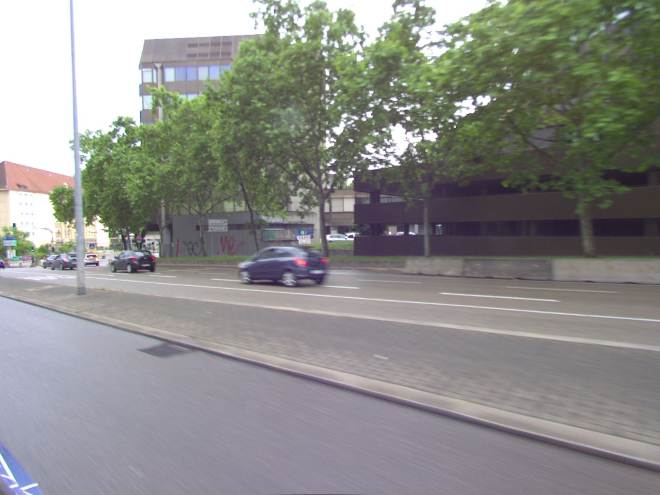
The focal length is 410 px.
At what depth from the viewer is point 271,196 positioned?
109 feet

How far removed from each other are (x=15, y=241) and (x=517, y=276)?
9183 centimetres

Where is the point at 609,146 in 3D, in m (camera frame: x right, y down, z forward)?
(10.82, -3.81, 16.15)

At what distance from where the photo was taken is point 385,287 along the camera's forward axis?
13979mm

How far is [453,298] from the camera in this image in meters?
10.7

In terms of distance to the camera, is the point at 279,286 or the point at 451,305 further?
the point at 279,286

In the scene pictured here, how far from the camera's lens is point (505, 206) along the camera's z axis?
26204 mm

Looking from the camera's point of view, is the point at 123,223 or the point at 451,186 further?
the point at 123,223

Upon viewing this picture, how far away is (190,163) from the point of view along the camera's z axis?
34251 millimetres

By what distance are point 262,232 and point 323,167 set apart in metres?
11.4

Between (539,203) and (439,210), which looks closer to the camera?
(539,203)

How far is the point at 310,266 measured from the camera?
45.2ft

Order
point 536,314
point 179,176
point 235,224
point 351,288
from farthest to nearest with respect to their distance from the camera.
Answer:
point 235,224
point 179,176
point 351,288
point 536,314

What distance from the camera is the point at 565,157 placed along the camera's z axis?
794 inches

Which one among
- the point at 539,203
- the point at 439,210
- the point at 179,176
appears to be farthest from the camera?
the point at 179,176

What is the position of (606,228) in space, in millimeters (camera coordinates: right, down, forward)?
(27658, -1838, 41759)

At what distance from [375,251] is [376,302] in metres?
22.6

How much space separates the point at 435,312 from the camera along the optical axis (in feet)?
27.1

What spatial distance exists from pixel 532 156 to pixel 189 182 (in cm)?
2405

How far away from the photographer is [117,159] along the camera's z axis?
3516cm

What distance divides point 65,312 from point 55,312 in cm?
70

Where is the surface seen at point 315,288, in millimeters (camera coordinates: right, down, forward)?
(-487, 1355, 13988)

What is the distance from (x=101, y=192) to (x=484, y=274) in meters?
36.9
